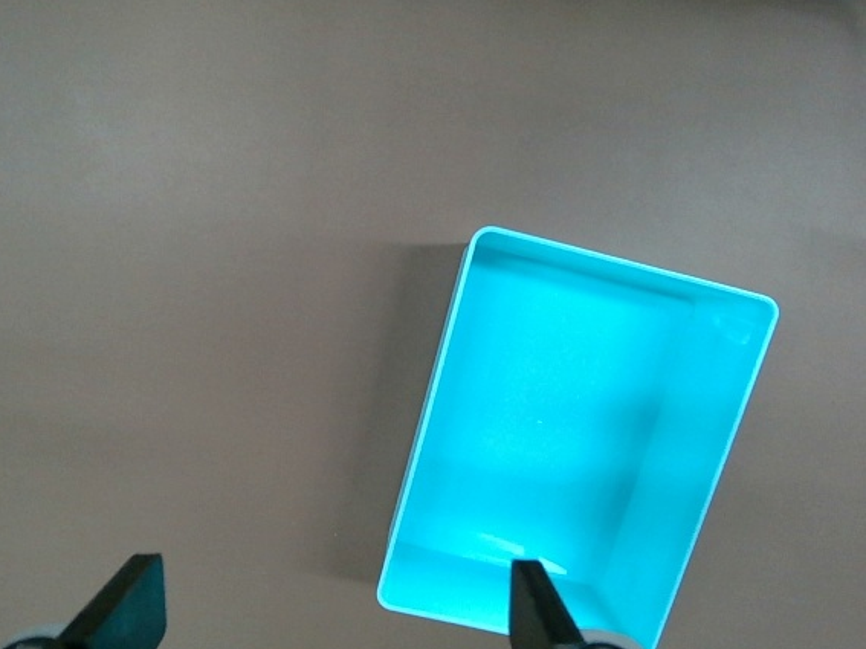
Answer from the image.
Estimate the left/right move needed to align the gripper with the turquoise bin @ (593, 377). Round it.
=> I need to move sideways to line up with the turquoise bin @ (593, 377), and the move is 21 cm right.
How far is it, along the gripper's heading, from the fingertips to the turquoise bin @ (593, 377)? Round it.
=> The approach depth from the fingertips to the turquoise bin @ (593, 377) is about 39 cm.
